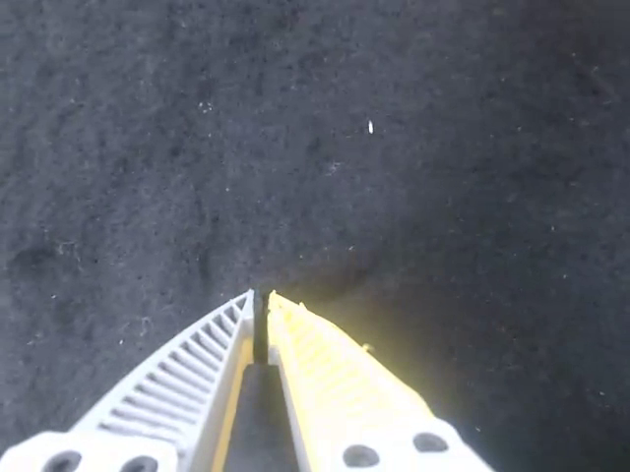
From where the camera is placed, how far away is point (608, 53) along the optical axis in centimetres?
13.6

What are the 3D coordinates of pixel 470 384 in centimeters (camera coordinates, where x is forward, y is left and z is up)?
(13.1, -4.9, -4.5)

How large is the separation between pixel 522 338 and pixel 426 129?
6.8cm

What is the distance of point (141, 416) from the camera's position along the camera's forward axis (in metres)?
0.078

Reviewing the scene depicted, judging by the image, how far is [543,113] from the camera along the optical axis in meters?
0.136

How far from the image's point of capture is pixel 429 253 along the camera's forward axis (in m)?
0.135

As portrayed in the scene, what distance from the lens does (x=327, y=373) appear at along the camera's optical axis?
0.301 ft

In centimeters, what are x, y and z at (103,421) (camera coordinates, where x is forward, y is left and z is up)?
(7.5, 3.3, -3.2)

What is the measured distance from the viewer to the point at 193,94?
0.467 ft

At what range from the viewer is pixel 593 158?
134 mm

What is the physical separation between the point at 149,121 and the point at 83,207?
3.4 cm

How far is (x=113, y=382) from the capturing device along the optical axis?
13.7 cm

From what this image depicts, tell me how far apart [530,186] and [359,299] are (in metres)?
0.061

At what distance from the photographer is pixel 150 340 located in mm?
137

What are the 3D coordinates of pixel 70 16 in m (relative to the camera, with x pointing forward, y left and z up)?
(0.147, 0.076, 0.070)

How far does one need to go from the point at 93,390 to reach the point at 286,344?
73 millimetres

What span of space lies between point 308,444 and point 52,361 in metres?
0.100

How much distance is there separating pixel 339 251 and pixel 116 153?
7.7 cm
